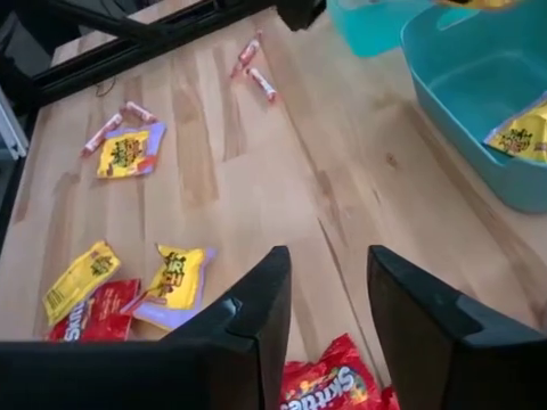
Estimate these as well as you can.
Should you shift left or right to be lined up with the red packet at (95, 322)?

left

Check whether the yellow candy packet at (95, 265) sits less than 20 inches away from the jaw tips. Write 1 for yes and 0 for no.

1

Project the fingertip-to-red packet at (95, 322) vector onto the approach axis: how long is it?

6.2 inches

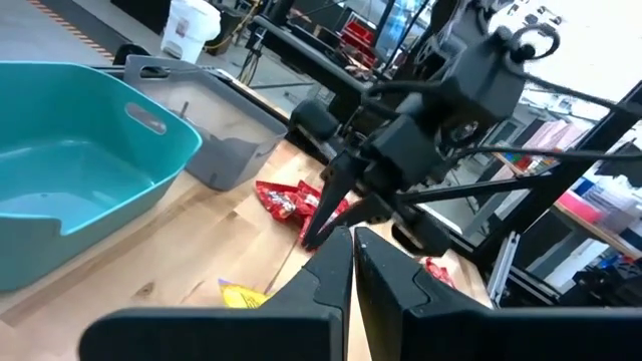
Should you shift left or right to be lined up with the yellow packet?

left

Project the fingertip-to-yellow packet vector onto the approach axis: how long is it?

5.1 inches

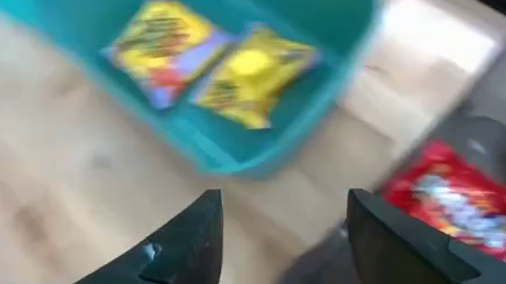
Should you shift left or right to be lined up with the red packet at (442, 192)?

right

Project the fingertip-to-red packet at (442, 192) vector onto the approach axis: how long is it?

3.5 inches

